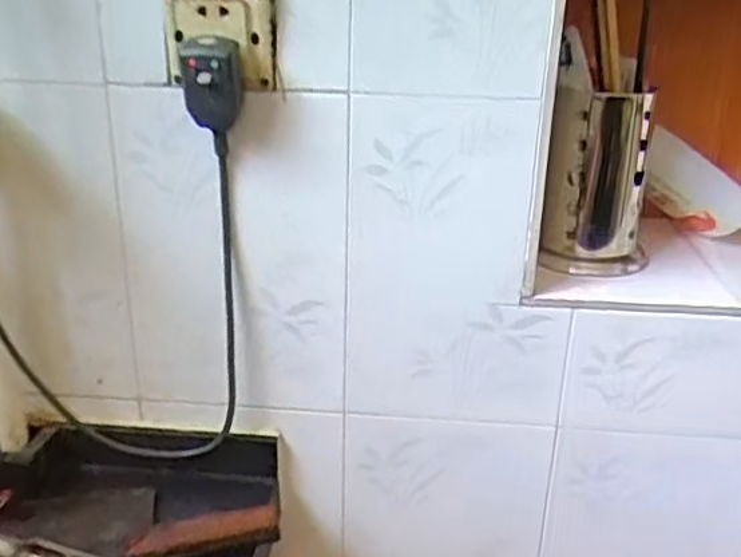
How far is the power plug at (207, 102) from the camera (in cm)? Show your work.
Opposite edges: (207, 36), (220, 155)
Physical span ≈ 9.4 cm
Span in pixels = sqrt((220 - 207)^2 + (155 - 36)^2) = 120 px
Focal length ≈ 770 px
Depth = focal length * physical span / span in pixels = 770 * 9.4 / 120 = 60.3 cm
